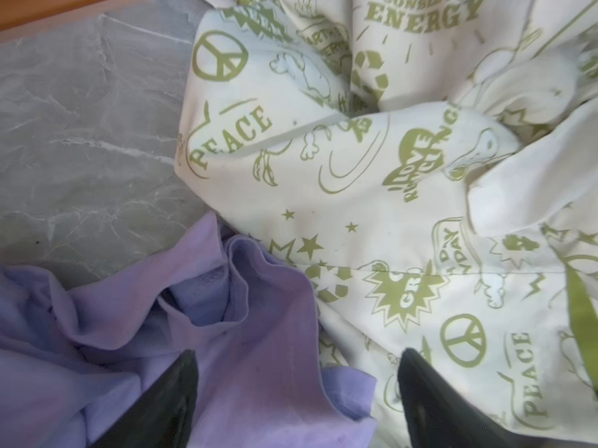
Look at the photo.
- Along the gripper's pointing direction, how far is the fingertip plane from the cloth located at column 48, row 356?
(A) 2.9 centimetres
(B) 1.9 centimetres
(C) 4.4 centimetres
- (C) 4.4 centimetres
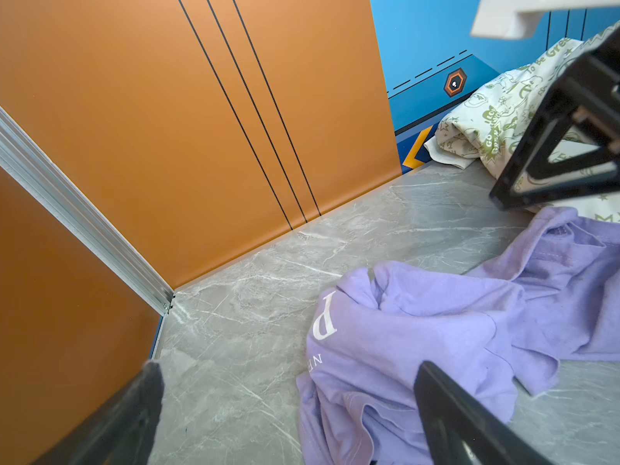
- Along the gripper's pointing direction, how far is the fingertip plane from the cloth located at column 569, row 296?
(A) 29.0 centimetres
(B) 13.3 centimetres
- (B) 13.3 centimetres
